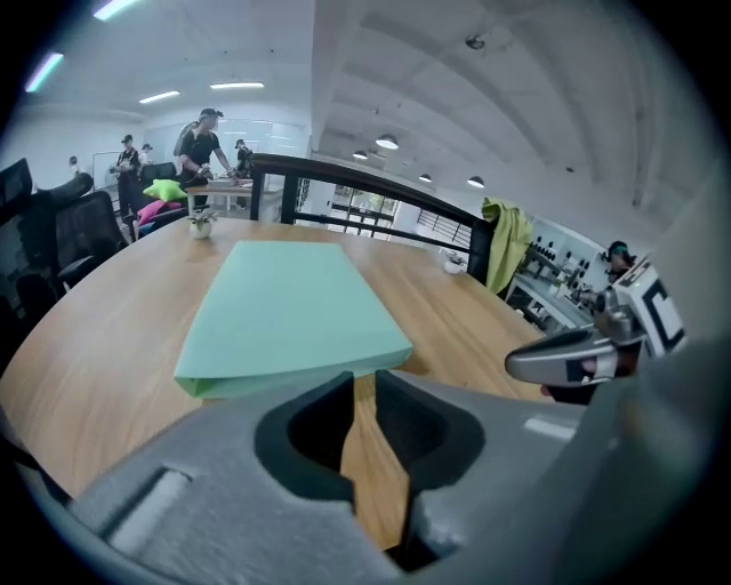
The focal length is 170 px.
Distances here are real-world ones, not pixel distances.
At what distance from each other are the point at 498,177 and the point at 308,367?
7327 millimetres

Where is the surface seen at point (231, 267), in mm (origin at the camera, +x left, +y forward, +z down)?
(209, 229, -30)

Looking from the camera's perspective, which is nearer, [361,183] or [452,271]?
[452,271]

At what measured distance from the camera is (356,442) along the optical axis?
4.84 inches

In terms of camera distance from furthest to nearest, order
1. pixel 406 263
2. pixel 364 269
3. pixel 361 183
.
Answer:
pixel 361 183, pixel 406 263, pixel 364 269

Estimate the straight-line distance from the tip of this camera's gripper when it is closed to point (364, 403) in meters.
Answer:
0.082

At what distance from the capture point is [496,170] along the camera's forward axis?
14.322ft

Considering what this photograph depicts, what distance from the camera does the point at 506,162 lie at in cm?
385.0

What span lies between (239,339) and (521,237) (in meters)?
1.284

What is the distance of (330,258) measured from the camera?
0.335 m

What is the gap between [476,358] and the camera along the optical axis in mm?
251

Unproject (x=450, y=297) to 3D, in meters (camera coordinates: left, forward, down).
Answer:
(-0.225, 0.428, 0.027)

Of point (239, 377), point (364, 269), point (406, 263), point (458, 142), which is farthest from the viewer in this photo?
point (458, 142)

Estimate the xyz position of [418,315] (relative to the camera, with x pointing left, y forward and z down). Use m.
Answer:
(-0.101, 0.317, 0.054)

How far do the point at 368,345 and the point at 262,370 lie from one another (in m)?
0.106

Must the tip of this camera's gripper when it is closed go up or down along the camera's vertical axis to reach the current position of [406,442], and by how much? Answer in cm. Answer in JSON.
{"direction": "down", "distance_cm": 2.7}

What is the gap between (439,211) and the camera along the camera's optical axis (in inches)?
34.05

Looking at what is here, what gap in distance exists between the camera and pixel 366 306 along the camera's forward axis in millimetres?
236

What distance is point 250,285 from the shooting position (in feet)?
0.687

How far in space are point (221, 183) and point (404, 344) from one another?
7.227 feet

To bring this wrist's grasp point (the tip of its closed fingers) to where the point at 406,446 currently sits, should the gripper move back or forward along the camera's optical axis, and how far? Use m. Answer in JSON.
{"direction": "back", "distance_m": 0.040}

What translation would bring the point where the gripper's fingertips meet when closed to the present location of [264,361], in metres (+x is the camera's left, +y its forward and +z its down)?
(0.097, 0.022, 0.012)

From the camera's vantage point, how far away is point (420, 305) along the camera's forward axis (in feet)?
1.159

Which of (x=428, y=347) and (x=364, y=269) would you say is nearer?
(x=428, y=347)

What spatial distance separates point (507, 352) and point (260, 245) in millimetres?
551

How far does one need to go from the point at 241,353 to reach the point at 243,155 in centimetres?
490.9
